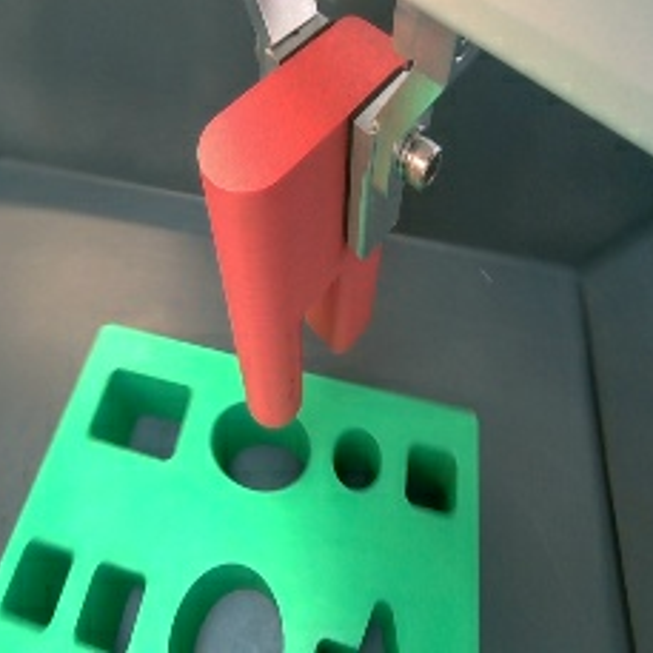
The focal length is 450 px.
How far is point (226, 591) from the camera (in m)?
0.243
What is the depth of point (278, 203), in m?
0.104
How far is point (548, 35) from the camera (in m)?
0.067
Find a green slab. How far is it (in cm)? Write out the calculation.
Location: (380, 517)
Endpoints: (32, 490), (477, 490)
Apparent size = 477 - 32 = 445 px
True size ≈ 23.7 cm
Depth = focal length * true size / apparent size = 450 * 23.7 / 445 = 24.0 cm
